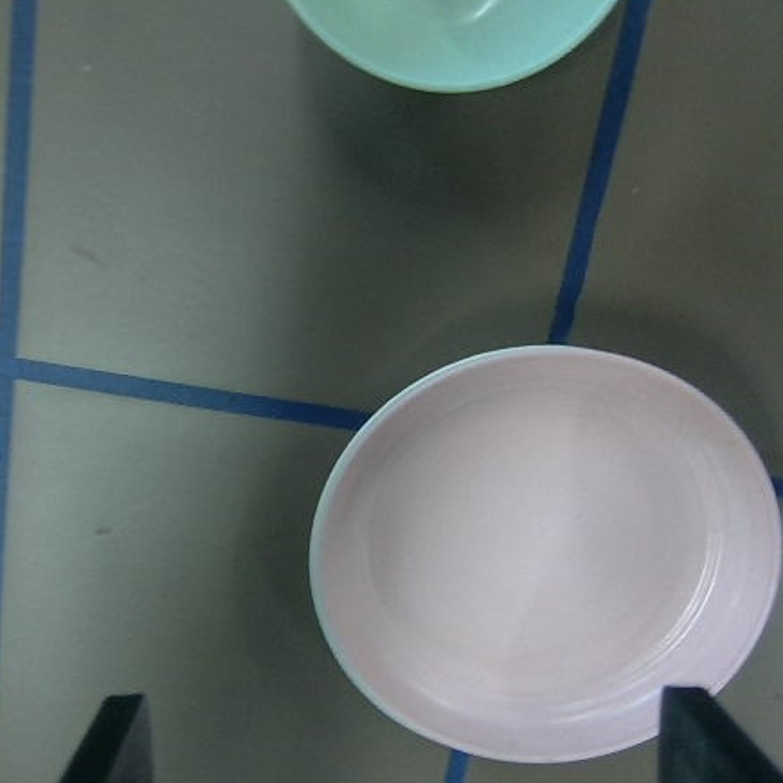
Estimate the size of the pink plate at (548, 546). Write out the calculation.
Physical size ≈ 20.8 cm
Edge pixels: (312, 553), (780, 553)
Size in the image = 780 − 312 = 468 px
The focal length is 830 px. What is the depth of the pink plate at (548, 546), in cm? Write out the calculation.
Distance from the camera = focal length × physical size / size in the image = 830 × 20.8 / 468 = 36.9 cm
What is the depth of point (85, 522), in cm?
39.4
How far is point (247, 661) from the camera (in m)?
0.414
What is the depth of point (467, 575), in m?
0.397
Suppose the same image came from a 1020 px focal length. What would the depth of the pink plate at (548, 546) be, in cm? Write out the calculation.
Distance from the camera = focal length × physical size / size in the image = 1020 × 20.8 / 468 = 45.3 cm
